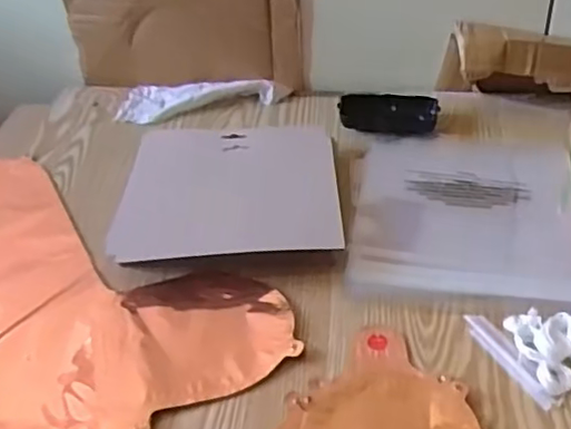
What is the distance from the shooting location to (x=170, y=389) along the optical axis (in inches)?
19.53

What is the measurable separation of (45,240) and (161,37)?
314 mm

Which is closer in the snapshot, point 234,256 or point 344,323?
point 344,323

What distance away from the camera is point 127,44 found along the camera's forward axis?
2.723 ft

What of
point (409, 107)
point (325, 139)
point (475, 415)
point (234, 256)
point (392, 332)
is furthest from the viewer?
point (409, 107)

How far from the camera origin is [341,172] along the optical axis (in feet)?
2.29

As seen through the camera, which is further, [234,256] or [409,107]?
[409,107]

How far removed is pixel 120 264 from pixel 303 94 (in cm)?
35.6

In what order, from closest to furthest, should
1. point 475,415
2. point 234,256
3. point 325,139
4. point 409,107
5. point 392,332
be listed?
point 475,415
point 392,332
point 234,256
point 325,139
point 409,107

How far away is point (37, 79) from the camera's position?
4.758 feet

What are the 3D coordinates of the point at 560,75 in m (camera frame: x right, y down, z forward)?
(0.313, -0.158, 0.732)

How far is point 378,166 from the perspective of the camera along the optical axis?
689 mm

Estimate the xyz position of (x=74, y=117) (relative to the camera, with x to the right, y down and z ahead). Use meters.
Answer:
(-0.259, -0.120, 0.809)

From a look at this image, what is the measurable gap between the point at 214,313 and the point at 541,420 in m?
0.26

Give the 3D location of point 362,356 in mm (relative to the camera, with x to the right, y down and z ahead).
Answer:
(59, 107, 512)

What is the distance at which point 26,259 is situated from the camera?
62.6 cm

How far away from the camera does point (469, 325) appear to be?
52.4cm

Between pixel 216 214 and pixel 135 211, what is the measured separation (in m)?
0.07

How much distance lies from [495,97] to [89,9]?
50.2 centimetres

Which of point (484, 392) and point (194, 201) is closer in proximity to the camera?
point (484, 392)

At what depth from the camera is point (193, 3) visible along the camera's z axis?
785mm

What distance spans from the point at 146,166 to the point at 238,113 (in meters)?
0.17

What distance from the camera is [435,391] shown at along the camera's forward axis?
479 millimetres
